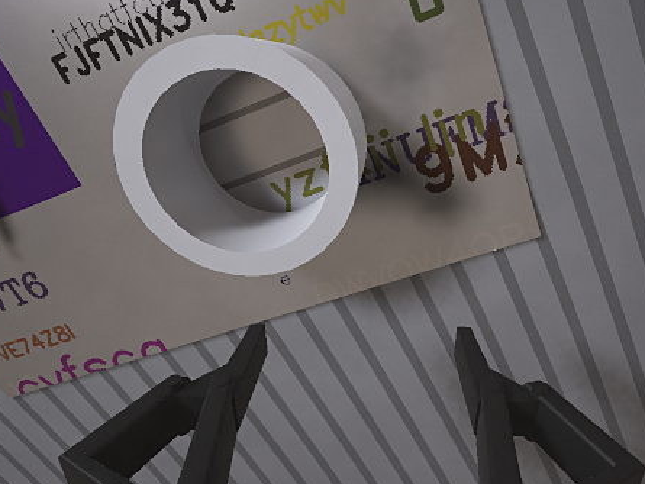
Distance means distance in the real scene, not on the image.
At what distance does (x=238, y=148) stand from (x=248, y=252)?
6.3cm

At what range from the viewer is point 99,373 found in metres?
0.298

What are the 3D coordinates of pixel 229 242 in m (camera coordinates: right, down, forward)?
(-0.040, -0.001, 0.184)

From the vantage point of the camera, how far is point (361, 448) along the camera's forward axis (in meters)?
0.291

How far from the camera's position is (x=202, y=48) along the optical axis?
0.142 m

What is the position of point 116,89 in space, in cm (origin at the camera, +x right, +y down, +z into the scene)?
(-10.2, -7.8, 20.5)

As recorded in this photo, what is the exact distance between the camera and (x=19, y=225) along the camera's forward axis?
9.91 inches

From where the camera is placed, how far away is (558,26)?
6.12 inches

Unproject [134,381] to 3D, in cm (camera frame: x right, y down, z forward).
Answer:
(-12.4, 9.2, 29.6)

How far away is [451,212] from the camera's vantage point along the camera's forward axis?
0.659 ft

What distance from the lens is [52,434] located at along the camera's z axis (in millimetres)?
332

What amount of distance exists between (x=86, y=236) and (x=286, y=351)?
136mm

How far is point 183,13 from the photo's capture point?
0.183 metres

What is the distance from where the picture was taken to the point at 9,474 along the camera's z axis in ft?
1.184

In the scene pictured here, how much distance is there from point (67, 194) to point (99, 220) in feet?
0.070
